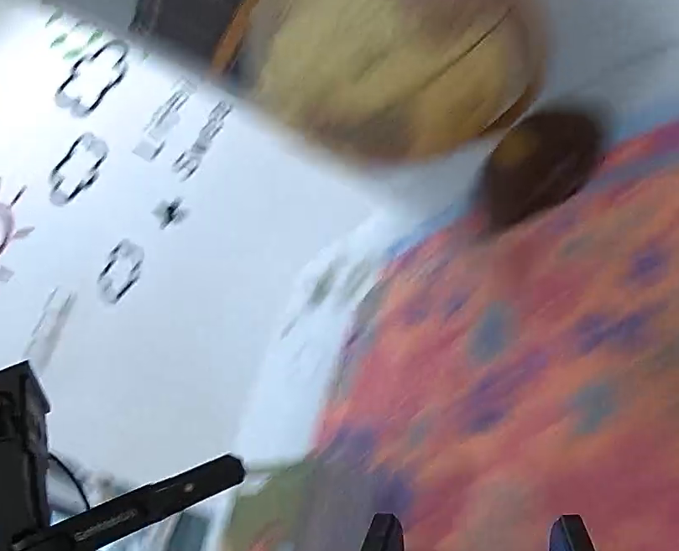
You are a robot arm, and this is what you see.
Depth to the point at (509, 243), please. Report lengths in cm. 32.1 centimetres.
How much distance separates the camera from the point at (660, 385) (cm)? 17.6 centimetres.
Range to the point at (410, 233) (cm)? 51.7 centimetres.
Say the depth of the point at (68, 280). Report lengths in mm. 1515 millimetres.
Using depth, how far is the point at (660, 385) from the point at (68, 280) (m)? 1.679 metres.
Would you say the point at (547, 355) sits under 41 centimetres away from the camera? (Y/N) Y.
